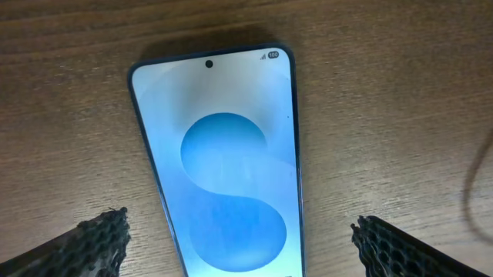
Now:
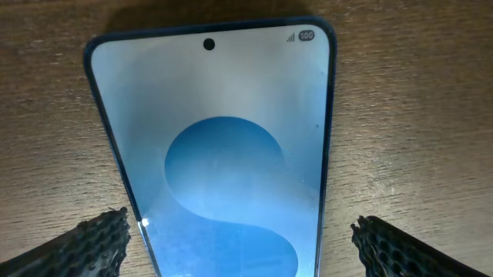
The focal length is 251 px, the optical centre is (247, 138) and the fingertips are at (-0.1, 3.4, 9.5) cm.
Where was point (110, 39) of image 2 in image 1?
[144, 64]
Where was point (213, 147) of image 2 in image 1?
[215, 135]
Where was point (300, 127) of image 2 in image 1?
[276, 118]
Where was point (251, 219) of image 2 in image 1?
[246, 192]
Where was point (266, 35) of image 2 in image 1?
[247, 55]
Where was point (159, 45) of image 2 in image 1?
[176, 66]
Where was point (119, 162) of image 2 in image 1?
[148, 151]
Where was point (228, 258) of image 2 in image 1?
[231, 226]
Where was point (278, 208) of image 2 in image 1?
[266, 182]
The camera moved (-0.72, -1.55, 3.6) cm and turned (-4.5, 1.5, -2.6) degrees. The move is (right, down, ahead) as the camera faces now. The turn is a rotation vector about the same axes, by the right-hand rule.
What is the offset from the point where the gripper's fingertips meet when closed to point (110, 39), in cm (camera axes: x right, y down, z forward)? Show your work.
Same point in image 1: (144, 64)
Lens distortion: small
Without the rotation = (144, 64) rotated by (4.5, -1.5, 2.6) degrees = (137, 36)
Shift in x = 137 - 110 = 27 px
Pixels from centre = 137 - 247 = -110 px
Depth = (focal length × move right - pixels from centre × move ahead) / shift = (251 × (-0.72) - (-110) × 3.6) / 27 = (-180.72 - (-396)) / 27 = 215.28 / 27 = 8.0 cm
Right of the camera = (x - centre x) × depth / focal length = (110 - 247) × 8.0 / 251 = -4.4 cm
Down from the camera = (y - centre y) × depth / focal length = (39 - 138) × 8.0 / 251 = -3.2 cm
Offset = (right, down, depth) - fingertips = (-4.4, -3.2, 8.0) - (-0.1, 3.4, 9.5) = (-4.3, -6.6, -1.5) cm
Is that point where the fingertips would close? no
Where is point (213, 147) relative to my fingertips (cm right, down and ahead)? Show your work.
Same point in image 1: (215, 135)
Lens distortion: small
Without the rotation = (215, 135) rotated by (4.5, -1.5, 2.6) degrees = (209, 114)
Shift in y = 114 - 147 = -33 px
Pixels from centre = 114 - 138 = -24 px
Depth = (focal length × move down - pixels from centre × move ahead) / shift = (251 × (-1.55) - (-24) × 3.6) / (-33) = (-389.05 - (-86.4)) / (-33) = -302.65 / (-33) = 9.2 cm
Right of the camera = (x - centre x) × depth / focal length = (213 - 247) × 9.2 / 251 = -1.2 cm
Down from the camera = (y - centre y) × depth / focal length = (147 - 138) × 9.2 / 251 = 0.3 cm
Offset = (right, down, depth) - fingertips = (-1.2, 0.3, 9.2) - (-0.1, 3.4, 9.5) = (-1.1, -3.1, -0.3) cm
Is that point where the fingertips would close? no
